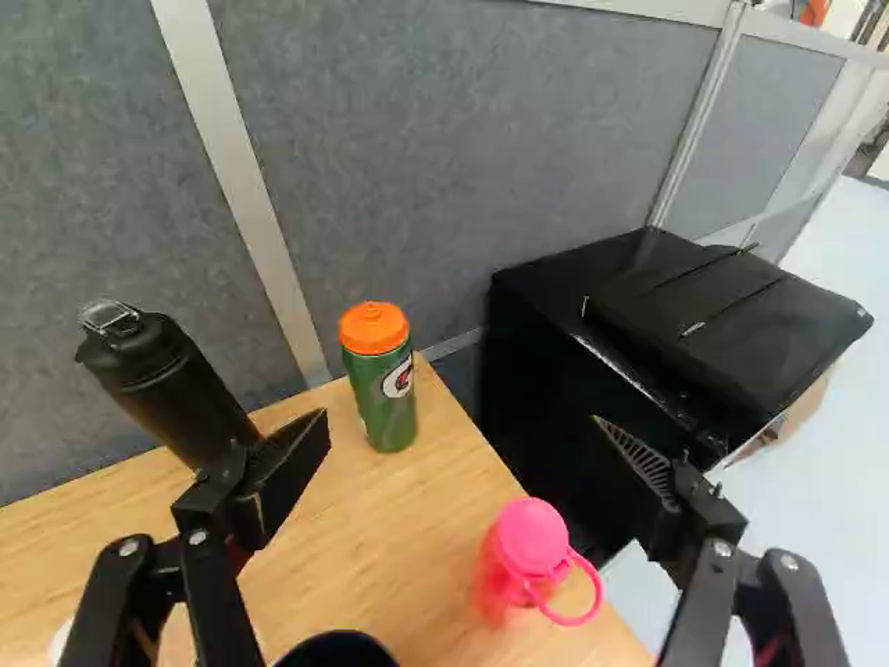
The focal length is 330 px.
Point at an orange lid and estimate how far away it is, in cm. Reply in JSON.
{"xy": [375, 327], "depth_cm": 32.0}
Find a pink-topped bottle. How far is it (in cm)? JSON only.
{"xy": [529, 556], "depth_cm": 21.4}
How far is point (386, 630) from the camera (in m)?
0.31
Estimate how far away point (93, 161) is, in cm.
27.8
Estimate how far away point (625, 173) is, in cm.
65.5
